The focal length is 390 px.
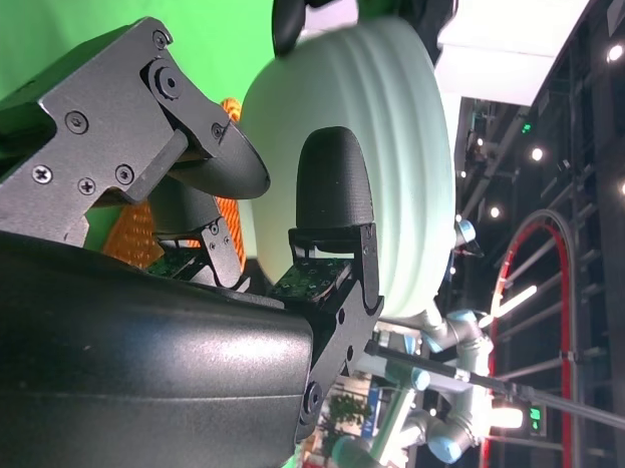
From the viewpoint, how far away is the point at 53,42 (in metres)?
0.31

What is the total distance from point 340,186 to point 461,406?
1.78m

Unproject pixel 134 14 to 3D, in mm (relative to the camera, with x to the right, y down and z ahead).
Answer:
(-182, -226, 397)

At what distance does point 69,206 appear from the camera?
0.09 metres

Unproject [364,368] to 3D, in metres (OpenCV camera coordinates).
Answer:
(0.205, 0.528, 1.528)

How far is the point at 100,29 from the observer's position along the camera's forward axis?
1.162 feet

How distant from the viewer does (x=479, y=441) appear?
161.5 centimetres

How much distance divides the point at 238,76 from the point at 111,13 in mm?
337

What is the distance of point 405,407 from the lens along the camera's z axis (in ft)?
4.75

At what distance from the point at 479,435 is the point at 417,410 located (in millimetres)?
260

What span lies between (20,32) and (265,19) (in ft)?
1.94

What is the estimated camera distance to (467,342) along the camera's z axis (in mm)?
1695

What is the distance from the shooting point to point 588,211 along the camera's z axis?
393.5cm

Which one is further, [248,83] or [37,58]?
[248,83]

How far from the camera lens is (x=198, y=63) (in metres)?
0.54

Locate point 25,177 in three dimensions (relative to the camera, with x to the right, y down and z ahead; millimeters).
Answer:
(-59, -12, 79)

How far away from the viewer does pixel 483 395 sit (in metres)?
1.70

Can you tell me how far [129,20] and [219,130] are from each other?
1.162 feet

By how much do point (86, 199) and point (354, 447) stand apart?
1.51 meters
